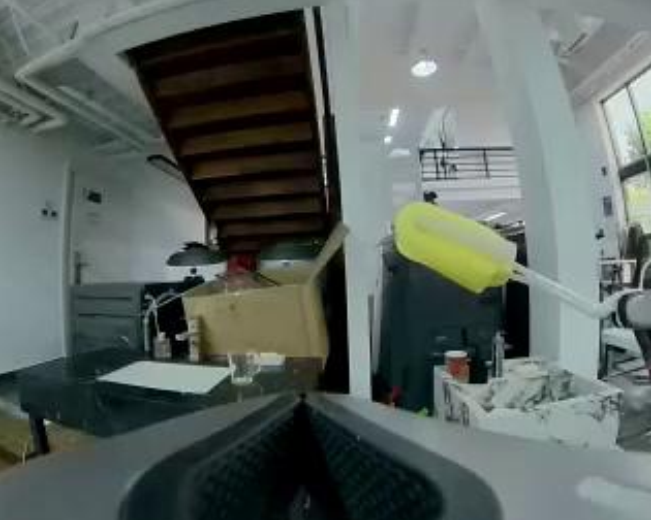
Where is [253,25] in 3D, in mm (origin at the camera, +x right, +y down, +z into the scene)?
(-440, -1511, 1669)

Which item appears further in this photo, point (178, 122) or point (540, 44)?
point (178, 122)

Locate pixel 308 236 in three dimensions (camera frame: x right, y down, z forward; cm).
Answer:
(-16.9, -24.8, 321.6)

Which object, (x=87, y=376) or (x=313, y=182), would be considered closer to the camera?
(x=87, y=376)

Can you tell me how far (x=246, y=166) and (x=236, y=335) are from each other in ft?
5.92

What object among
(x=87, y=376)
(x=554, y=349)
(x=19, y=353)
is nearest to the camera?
(x=87, y=376)

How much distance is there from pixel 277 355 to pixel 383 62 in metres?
3.22

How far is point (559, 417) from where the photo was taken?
0.68 metres

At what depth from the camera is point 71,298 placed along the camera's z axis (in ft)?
4.54

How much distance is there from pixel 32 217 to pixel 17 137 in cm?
73.0

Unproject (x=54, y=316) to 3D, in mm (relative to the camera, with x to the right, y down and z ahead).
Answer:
(-2509, 563, 2290)

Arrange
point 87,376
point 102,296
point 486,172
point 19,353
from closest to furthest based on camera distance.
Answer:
point 87,376, point 102,296, point 19,353, point 486,172

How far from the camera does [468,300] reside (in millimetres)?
1381

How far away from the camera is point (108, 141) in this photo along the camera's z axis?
9.097ft

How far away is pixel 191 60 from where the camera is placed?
179.1cm

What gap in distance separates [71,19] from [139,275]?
295.9 centimetres

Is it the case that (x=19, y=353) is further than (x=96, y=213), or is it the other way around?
(x=96, y=213)

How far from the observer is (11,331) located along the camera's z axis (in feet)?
5.95

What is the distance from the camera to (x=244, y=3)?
4.450 ft

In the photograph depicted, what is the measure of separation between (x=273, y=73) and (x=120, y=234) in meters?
2.70

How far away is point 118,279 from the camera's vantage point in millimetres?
3196

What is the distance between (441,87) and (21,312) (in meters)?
5.08

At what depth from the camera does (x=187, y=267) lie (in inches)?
82.63
